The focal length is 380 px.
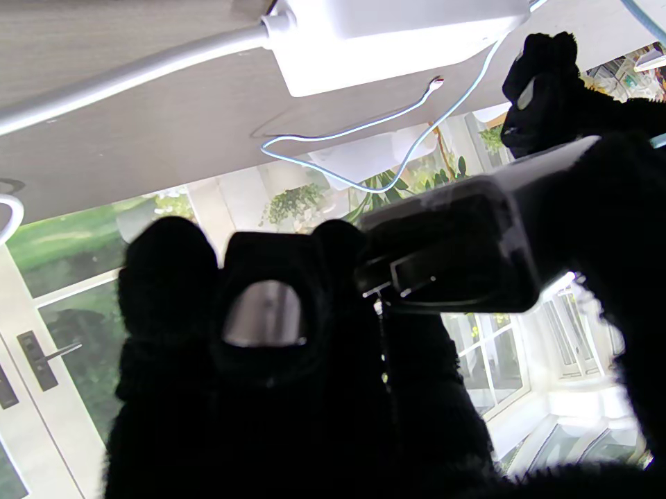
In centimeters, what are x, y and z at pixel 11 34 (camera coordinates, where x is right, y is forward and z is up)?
(-10.2, 11.4, 6.8)

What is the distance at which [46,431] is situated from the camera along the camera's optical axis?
1.504 feet

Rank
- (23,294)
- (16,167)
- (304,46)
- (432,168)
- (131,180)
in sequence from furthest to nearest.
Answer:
(432,168)
(23,294)
(131,180)
(16,167)
(304,46)

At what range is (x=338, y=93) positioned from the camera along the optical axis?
0.320m

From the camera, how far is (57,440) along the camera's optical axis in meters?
0.464

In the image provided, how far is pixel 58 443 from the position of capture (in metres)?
0.464

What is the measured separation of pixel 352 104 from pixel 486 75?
195 mm

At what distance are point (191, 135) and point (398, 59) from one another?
0.583 feet

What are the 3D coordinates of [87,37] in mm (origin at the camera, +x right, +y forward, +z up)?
(-87, 129, 75)

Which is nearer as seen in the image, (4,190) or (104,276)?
(4,190)

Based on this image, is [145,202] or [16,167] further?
[145,202]

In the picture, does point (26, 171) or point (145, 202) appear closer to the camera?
point (26, 171)

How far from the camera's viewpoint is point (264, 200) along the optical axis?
0.614 m

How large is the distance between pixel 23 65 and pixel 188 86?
79 millimetres

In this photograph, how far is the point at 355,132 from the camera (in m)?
0.564

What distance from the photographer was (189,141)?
0.985ft

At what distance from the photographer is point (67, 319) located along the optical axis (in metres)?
0.472

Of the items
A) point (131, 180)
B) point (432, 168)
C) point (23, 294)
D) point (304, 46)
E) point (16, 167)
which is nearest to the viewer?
point (304, 46)

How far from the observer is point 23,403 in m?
0.446

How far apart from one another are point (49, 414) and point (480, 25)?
59.7 centimetres

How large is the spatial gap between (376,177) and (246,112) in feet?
1.646

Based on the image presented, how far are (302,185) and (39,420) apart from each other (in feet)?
1.624

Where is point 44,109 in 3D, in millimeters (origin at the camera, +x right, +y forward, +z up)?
(-84, 107, 41)
